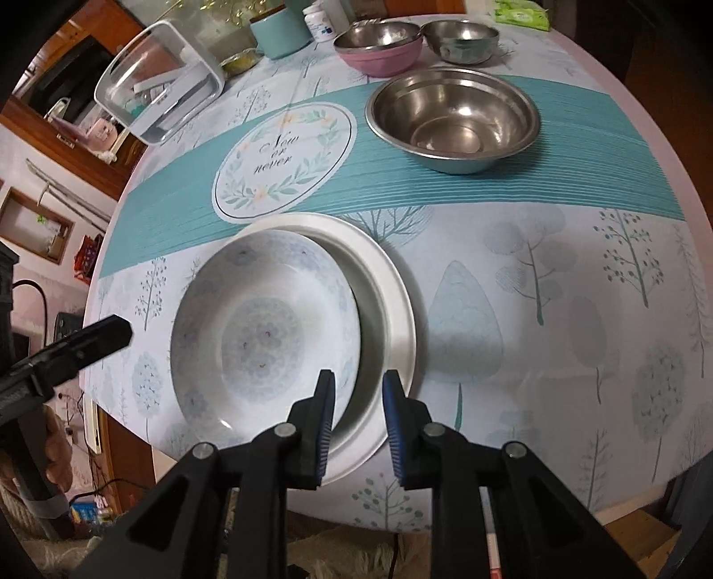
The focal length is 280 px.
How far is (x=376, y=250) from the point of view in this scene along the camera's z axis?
18.9cm

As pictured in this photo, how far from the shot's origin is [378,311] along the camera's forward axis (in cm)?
18.1

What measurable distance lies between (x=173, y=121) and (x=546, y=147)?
2.370 feet

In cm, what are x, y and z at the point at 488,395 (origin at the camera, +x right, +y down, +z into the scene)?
(8.6, 5.9, 15.8)

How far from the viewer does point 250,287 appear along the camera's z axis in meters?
0.21

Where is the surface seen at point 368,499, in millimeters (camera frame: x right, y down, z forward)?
(8, 139, 161)

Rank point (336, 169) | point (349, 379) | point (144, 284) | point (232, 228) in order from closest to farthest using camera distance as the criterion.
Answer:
point (349, 379)
point (336, 169)
point (232, 228)
point (144, 284)

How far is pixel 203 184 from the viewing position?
12.46 inches

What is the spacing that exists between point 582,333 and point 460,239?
118 mm

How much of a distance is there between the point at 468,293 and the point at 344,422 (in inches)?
4.81

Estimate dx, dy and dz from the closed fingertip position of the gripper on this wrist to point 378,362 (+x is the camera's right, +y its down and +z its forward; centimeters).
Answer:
(1.3, -0.1, 4.3)

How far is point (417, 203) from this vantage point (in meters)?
0.21

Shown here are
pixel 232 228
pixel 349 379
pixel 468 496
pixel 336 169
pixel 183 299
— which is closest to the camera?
pixel 468 496

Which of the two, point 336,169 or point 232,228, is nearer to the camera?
point 336,169

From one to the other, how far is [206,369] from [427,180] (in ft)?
0.83

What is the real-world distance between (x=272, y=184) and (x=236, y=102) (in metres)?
0.32

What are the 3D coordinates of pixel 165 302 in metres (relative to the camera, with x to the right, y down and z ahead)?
(-0.237, -0.005, 0.277)

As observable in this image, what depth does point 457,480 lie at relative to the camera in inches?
2.16

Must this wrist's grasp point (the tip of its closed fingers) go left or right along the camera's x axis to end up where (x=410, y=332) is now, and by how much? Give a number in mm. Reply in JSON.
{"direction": "right", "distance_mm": 32}

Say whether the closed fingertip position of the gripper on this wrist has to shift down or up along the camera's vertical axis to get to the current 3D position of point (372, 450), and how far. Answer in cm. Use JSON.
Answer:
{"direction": "down", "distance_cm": 5.4}

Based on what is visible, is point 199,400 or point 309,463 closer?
point 309,463

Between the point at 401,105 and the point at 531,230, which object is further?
the point at 401,105

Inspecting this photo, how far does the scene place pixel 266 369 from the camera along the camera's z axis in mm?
195

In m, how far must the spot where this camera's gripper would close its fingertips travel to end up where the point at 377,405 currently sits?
0.04

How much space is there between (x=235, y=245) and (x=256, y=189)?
0.346 feet

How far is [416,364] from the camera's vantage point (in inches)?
7.01

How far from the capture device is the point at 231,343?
0.690 ft
